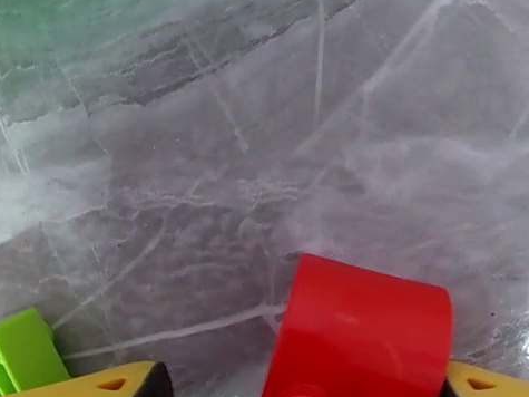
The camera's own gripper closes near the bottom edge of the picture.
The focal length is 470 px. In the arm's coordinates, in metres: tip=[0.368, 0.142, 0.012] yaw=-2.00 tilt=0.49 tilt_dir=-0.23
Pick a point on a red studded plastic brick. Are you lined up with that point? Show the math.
Red studded plastic brick: at (356, 333)
Where the gripper would land: (303, 385)
Offset right in the picture ~ 0.010 m
Offset up in the picture ~ 0.018 m
Picture right, in the arm's axes = (cos(yaw), sin(yaw)) = (cos(-2.00), sin(-2.00)) = (-0.416, -0.909)
Picture up, in the arm's axes = (-sin(yaw), cos(yaw)) = (0.909, -0.416)
Move = offset right * picture right + offset up * picture up = 0.010 * (-0.416, -0.909) + 0.018 * (0.909, -0.416) = (0.012, -0.017) m
Goal = tip + move = (0.368, 0.142) + (0.012, -0.017) = (0.380, 0.125) m
Distance to move = sqrt(0.012**2 + (-0.017)**2) = 0.021 m
Lined up (within 0.02 m)? 0.021 >= 0.02, so no
